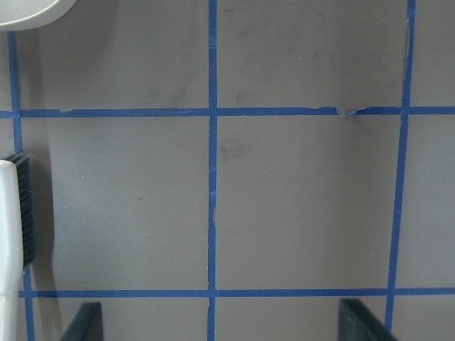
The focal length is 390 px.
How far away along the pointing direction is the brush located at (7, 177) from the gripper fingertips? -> About 27.9 cm.
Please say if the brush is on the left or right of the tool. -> Left.
